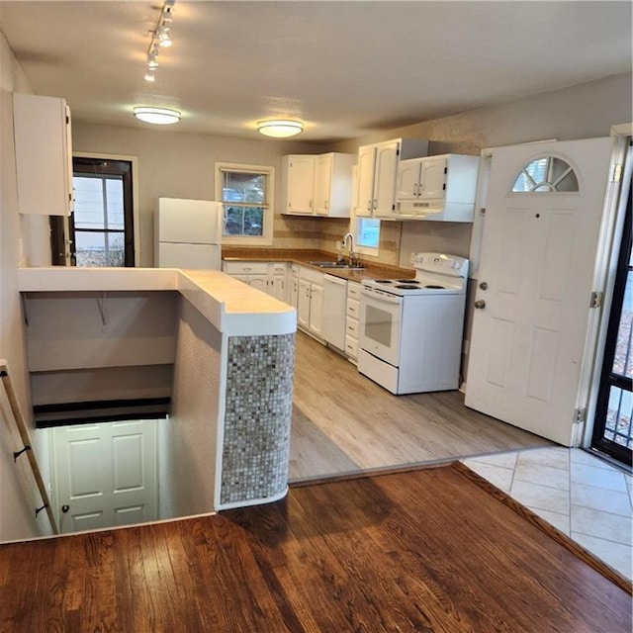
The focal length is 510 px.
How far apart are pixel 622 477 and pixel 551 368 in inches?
29.9

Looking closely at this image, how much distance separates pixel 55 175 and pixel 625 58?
3396mm

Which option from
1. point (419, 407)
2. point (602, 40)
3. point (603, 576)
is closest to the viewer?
point (603, 576)

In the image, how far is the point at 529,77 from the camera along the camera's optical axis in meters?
3.16

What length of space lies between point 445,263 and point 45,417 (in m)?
3.55

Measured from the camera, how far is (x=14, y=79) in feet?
10.3

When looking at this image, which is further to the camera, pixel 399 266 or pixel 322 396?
pixel 399 266

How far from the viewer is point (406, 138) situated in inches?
193

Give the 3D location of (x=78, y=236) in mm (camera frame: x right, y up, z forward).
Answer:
(-2904, 972, 6188)

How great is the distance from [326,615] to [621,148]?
2.96 metres

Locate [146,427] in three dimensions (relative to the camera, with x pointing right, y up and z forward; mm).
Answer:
(-1553, -1019, 4641)

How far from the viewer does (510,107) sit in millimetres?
3803

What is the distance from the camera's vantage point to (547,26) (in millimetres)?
2299

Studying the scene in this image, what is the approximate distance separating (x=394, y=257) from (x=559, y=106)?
2.30 meters

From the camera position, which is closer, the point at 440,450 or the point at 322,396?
the point at 440,450

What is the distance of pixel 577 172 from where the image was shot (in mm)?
3133

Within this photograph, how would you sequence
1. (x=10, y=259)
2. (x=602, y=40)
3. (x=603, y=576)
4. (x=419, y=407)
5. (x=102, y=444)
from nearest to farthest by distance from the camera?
1. (x=603, y=576)
2. (x=602, y=40)
3. (x=10, y=259)
4. (x=419, y=407)
5. (x=102, y=444)

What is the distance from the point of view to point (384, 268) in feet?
18.3

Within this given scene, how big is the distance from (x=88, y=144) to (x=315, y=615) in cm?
595

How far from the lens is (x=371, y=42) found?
8.59ft

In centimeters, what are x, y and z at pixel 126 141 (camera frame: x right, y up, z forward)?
(-234, 214, 622)

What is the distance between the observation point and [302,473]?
109 inches

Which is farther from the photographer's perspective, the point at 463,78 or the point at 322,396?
the point at 322,396
